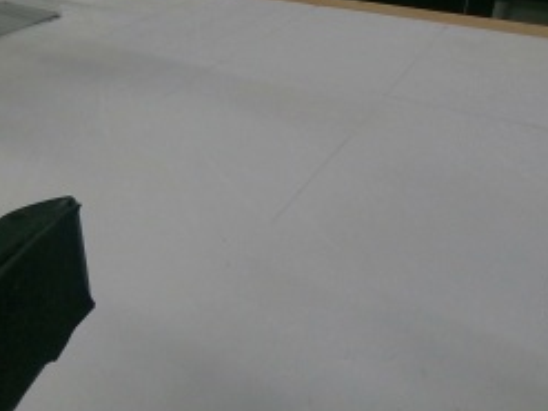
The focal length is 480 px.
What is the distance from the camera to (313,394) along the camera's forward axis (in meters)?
0.14

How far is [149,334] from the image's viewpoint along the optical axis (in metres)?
0.16

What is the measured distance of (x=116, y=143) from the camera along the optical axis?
25.4 centimetres

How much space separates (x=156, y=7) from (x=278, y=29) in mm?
131

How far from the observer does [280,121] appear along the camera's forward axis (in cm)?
26.8

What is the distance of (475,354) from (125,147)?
18.8 cm

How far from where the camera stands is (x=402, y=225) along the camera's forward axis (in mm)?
197

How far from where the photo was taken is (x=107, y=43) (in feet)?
1.22

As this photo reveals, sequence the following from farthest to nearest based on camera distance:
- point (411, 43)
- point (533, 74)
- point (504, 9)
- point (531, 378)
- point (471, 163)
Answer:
point (504, 9) > point (411, 43) > point (533, 74) > point (471, 163) > point (531, 378)

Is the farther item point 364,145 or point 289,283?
point 364,145

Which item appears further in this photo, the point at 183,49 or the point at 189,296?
the point at 183,49

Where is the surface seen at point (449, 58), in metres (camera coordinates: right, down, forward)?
(0.122, -0.102, 0.332)

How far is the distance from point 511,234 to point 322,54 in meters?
0.20

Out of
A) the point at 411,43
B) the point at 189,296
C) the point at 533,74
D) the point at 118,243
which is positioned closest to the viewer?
the point at 189,296

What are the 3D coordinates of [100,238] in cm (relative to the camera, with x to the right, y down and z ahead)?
(-6.9, 1.3, 19.5)

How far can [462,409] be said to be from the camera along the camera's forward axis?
0.443 feet

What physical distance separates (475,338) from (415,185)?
0.272 feet

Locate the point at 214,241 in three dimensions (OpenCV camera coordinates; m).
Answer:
(-0.024, 0.014, 0.193)

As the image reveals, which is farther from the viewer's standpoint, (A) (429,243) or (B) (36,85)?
(B) (36,85)

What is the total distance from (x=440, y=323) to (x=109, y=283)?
0.12m

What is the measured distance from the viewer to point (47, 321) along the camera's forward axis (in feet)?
0.25

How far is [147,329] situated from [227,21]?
31.8cm

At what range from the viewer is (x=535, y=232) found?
7.57 inches
